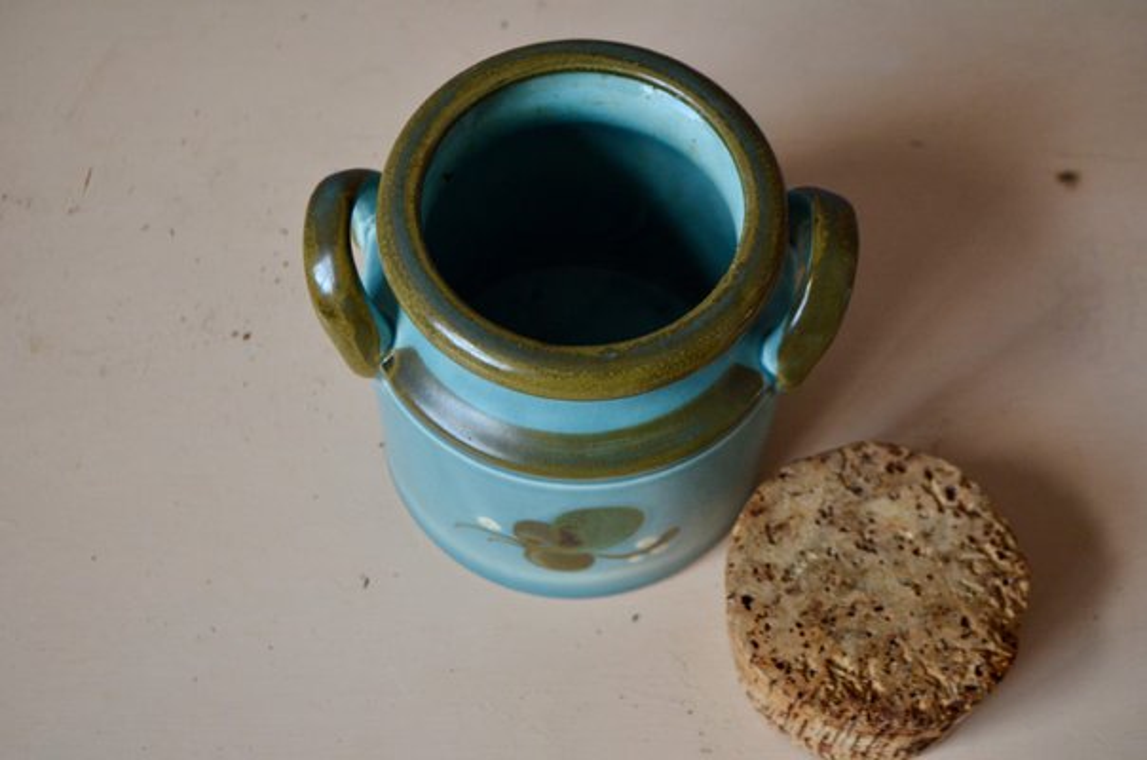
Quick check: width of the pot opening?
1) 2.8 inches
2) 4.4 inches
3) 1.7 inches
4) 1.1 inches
1
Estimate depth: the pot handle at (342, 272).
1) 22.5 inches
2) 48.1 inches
1
